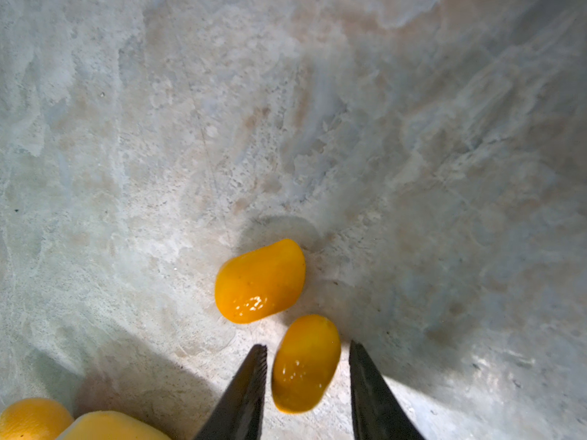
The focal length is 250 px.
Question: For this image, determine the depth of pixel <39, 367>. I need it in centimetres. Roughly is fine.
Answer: The depth is 22 centimetres.

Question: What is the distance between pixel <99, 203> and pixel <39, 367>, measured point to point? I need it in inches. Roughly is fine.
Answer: About 7 inches apart.

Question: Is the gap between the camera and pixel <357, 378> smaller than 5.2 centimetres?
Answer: no

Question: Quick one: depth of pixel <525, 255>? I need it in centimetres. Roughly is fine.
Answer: I'd estimate 7 centimetres.

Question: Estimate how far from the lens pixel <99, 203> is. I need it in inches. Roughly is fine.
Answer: That's 6 inches.

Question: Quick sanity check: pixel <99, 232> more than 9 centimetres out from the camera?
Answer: yes

